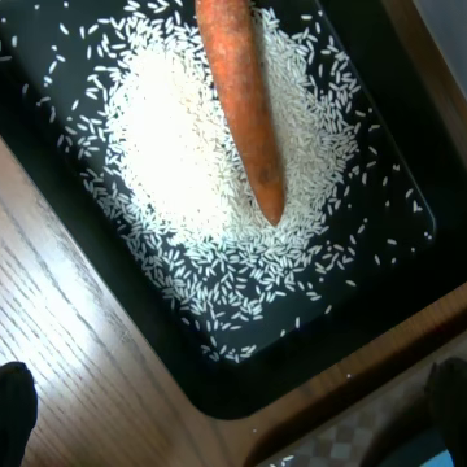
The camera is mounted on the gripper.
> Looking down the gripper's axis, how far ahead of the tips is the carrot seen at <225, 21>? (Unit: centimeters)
It's 15.8cm.
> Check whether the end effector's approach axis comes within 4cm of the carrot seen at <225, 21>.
No.
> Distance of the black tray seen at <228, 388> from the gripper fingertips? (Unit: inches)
Close to 6.6in.
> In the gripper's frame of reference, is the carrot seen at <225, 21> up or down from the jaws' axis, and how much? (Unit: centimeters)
Go 7.5cm up.
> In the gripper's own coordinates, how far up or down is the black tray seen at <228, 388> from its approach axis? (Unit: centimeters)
You'd move 12.2cm down.
